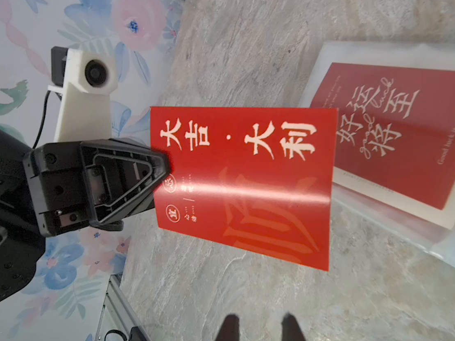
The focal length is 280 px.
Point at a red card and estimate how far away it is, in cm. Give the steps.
Pixel: (245, 193)
Edge pixels: (237, 247), (244, 108)
Size in pixels = sqrt((244 - 237)**2 + (247 - 108)**2) = 139 px
True size ~ 8.9 cm
Distance from the camera = focal length * true size / size in pixels = 280 * 8.9 / 139 = 17.9 cm
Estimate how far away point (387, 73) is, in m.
0.245
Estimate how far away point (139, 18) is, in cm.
69.1
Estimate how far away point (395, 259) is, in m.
0.236
